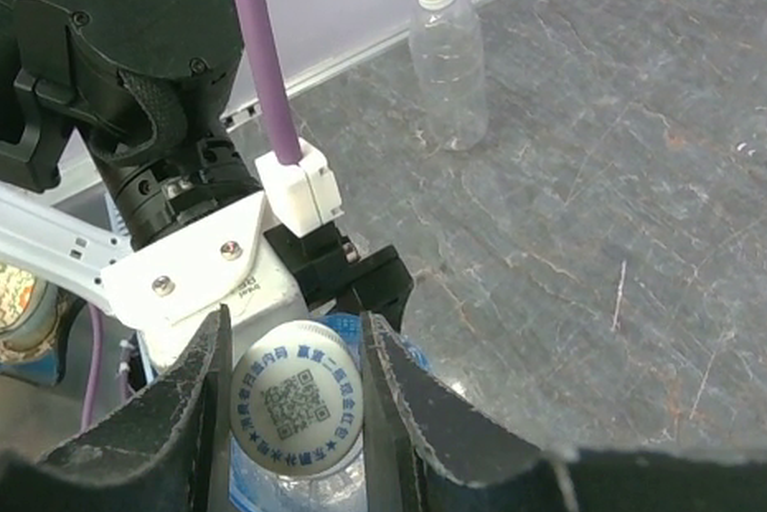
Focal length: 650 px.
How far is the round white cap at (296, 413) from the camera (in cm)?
12.6
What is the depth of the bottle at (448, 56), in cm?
57.7
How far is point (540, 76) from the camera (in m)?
0.692
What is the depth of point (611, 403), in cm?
53.6
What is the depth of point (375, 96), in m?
0.743
